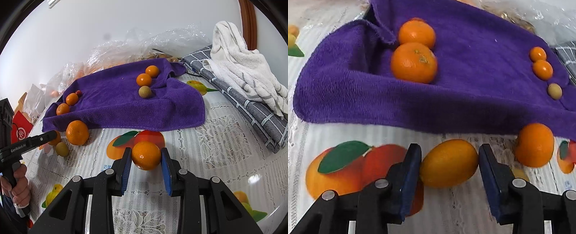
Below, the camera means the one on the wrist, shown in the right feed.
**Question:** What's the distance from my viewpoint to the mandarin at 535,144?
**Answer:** 13.5 cm.

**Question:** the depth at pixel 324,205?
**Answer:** 6.3 cm.

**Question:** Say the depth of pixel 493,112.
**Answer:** 14.4 cm.

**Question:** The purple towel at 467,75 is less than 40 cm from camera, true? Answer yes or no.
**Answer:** Yes.

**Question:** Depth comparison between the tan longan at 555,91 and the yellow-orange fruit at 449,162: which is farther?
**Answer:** The tan longan.

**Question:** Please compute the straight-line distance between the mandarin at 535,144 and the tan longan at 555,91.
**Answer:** 15.0 cm.

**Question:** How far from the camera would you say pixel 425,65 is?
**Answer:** 14.3 cm.

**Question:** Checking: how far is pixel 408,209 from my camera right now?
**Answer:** 7.9 cm.

